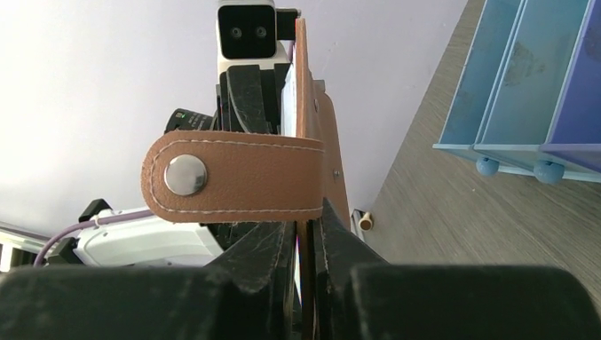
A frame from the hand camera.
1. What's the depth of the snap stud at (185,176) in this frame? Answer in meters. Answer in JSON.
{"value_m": 0.081}
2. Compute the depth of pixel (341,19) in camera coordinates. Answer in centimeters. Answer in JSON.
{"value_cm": 67.0}
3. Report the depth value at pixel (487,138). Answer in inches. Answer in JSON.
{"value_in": 11.9}
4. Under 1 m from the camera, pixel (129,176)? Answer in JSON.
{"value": true}
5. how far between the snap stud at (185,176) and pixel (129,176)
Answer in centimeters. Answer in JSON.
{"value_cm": 78.2}
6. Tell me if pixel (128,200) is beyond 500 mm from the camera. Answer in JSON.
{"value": true}
